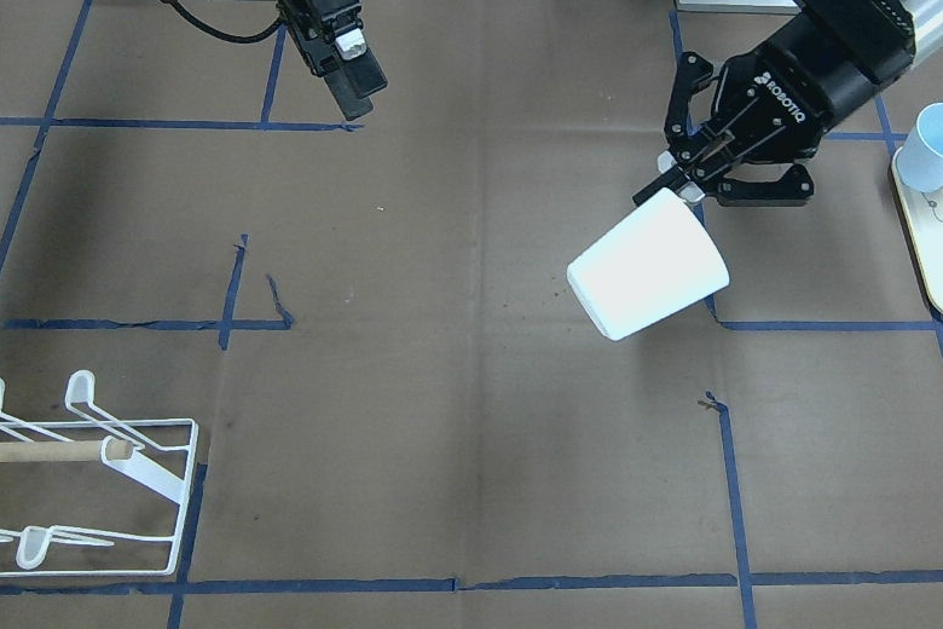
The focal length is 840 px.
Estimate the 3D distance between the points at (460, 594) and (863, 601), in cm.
35.6
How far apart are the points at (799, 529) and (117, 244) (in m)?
0.73
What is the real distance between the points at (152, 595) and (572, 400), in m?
0.40
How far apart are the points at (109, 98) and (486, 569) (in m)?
0.67
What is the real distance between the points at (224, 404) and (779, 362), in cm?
54.3
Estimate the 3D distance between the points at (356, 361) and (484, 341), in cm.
12.7
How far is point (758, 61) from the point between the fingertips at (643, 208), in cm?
12.1
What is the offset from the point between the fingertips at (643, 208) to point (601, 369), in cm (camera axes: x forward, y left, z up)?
28.1, 0.9, -16.3
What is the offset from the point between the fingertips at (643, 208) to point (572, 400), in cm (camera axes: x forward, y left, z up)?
26.5, 3.9, -19.0
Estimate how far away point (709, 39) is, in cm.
105.2
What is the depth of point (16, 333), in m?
0.83
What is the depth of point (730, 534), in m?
0.77
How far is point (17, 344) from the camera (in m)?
0.82
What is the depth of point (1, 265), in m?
0.86
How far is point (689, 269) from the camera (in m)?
0.53
